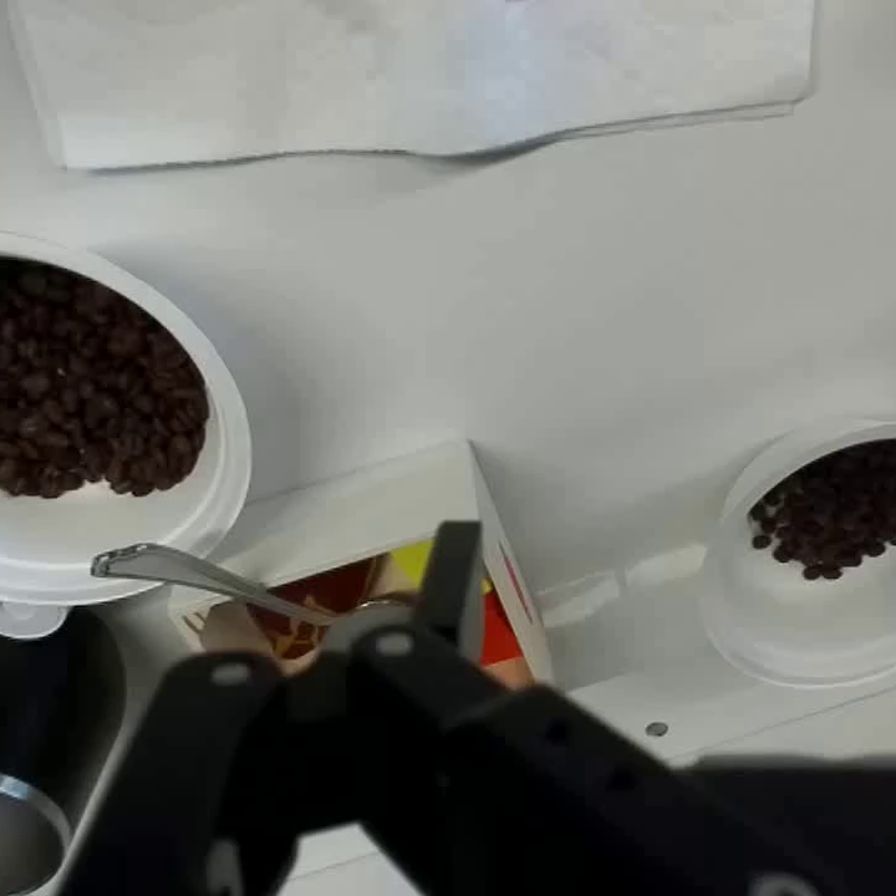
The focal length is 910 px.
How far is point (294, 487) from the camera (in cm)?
42.0
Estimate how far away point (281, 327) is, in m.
0.377
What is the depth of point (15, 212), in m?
0.337
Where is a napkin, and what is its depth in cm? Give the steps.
Location: (422, 82)
Edge pixels: (29, 85), (809, 85)
Span in pixels = 809 - 29 = 780 px
True span ~ 28.3 cm
Distance = focal length * true span / span in pixels = 910 * 28.3 / 780 = 33.0 cm
